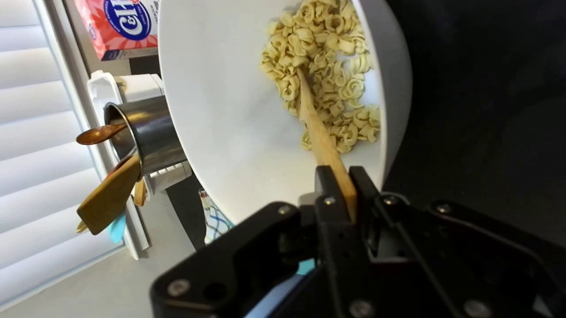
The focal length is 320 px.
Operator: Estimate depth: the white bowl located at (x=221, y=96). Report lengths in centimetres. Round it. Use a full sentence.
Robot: The white bowl located at (x=221, y=96) has a depth from the camera of 40 centimetres.
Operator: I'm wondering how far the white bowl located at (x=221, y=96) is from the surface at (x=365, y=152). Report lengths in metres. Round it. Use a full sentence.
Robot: Between the surface at (x=365, y=152) and the white bowl located at (x=221, y=96), the distance is 0.18 metres.
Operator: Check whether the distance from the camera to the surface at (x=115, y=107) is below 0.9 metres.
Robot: Yes.
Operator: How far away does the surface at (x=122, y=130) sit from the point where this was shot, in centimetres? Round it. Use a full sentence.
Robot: The surface at (x=122, y=130) is at a depth of 58 centimetres.
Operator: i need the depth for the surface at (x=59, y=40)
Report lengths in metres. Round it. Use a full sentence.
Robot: The surface at (x=59, y=40) has a depth from the camera of 0.80 metres.
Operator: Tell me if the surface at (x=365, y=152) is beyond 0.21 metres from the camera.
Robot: Yes.
